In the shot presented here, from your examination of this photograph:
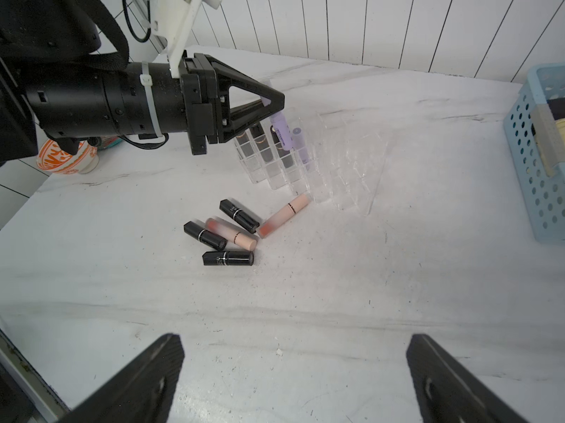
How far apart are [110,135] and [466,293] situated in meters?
0.416

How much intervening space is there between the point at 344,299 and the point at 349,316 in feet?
0.064

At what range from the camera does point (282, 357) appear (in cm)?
29.8

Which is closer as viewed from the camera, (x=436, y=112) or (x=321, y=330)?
(x=321, y=330)

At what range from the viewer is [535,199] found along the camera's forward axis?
289 millimetres

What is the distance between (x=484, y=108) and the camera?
15.04 inches

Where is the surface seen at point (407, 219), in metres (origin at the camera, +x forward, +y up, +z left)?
(0.334, -0.010, -0.181)

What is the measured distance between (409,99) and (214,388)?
0.527 m

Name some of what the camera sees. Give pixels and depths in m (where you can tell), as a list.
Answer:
- lavender lipstick (281, 129): 0.315 m
- clear stepped organizer (347, 175)

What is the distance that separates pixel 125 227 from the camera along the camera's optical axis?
0.447 m

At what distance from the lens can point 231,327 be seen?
0.328 metres

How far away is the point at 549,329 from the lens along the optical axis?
0.806 feet

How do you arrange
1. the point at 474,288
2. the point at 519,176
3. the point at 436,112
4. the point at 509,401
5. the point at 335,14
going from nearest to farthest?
the point at 509,401 → the point at 474,288 → the point at 519,176 → the point at 436,112 → the point at 335,14

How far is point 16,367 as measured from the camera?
37.6cm

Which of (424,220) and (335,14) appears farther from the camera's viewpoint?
(335,14)

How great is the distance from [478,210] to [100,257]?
23.87 inches

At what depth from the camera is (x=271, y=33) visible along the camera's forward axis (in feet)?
1.923

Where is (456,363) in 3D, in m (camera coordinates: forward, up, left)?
(0.073, -0.046, -0.056)
